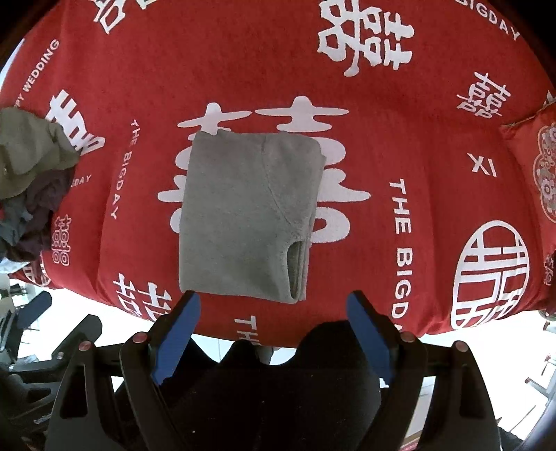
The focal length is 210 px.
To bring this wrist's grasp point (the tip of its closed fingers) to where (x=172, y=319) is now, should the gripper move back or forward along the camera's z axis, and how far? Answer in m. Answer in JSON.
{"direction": "back", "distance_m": 0.039}

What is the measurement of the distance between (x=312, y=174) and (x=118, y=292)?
52.0cm

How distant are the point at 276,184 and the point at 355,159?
16.4 centimetres

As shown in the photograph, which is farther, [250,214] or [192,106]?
[192,106]

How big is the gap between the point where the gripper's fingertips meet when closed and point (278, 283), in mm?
169

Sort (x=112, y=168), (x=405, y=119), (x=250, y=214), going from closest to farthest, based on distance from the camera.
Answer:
(x=250, y=214) < (x=405, y=119) < (x=112, y=168)

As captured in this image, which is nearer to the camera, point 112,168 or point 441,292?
point 441,292

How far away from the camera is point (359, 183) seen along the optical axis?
340mm

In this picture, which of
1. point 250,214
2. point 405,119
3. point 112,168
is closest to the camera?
point 250,214

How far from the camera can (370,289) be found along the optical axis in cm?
32.0

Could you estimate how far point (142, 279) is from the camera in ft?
1.295

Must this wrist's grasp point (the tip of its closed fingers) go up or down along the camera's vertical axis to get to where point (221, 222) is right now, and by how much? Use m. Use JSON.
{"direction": "up", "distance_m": 0.058}

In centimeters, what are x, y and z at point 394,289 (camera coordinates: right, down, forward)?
(20.6, 8.9, 31.4)

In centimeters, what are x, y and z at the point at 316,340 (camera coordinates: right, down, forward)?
(7.4, 17.6, 32.7)

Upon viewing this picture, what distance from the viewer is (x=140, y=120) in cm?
43.9

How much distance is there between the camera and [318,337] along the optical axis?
0.332m

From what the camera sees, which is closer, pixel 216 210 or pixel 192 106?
pixel 216 210

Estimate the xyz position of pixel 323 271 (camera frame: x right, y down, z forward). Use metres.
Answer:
(0.081, 0.055, 0.332)

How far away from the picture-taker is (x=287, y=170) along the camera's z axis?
0.985ft

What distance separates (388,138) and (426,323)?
37.7 centimetres

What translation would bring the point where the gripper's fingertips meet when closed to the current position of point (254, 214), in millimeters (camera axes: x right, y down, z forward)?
(-28, -68, 174)

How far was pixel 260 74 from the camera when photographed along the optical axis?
332 millimetres

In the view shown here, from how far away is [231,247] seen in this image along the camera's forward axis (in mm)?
309

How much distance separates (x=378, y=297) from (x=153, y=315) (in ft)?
1.532

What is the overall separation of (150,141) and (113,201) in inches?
7.33

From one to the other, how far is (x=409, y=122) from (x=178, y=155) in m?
0.522

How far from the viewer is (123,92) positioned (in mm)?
330
